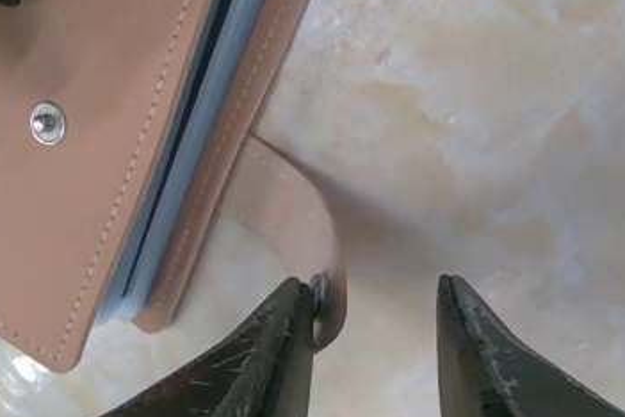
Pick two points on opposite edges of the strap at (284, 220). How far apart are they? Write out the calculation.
True span ~ 4.4 cm
Endpoints: (239, 155), (346, 311)
Apparent span = sqrt((346 - 239)**2 + (311 - 155)**2) = 189 px
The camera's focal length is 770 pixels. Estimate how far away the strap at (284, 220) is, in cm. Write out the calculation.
Distance = focal length * true span / apparent span = 770 * 4.4 / 189 = 17.9 cm
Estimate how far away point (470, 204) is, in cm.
16.8
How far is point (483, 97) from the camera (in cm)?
16.1
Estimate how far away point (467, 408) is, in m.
0.096
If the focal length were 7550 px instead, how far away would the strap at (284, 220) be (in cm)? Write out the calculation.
Distance = focal length * true span / apparent span = 7550 * 4.4 / 189 = 175.8 cm
